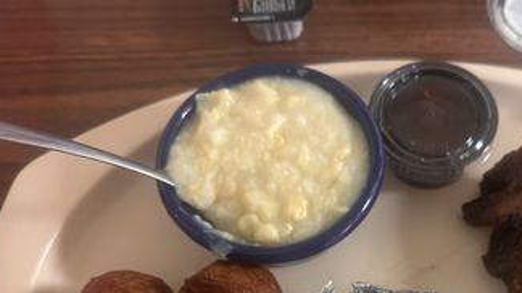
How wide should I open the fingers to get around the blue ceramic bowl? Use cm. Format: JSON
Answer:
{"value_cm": 9.2}
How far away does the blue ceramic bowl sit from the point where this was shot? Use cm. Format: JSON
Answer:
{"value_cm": 53.1}
